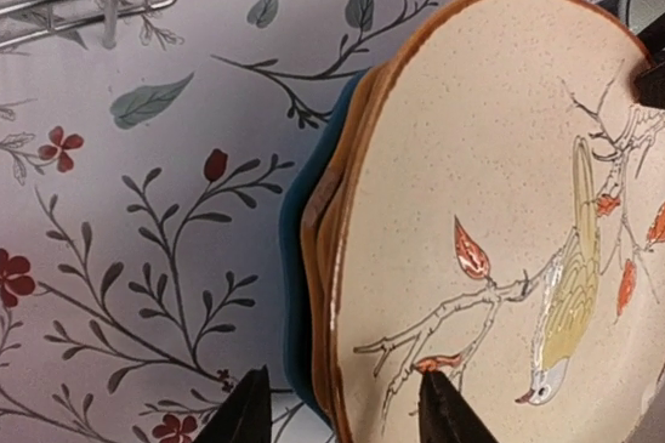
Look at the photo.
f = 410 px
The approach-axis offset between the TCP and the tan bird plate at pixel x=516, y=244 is 4 cm.
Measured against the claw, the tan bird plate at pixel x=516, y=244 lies right.
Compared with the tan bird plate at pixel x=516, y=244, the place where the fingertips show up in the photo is lower.
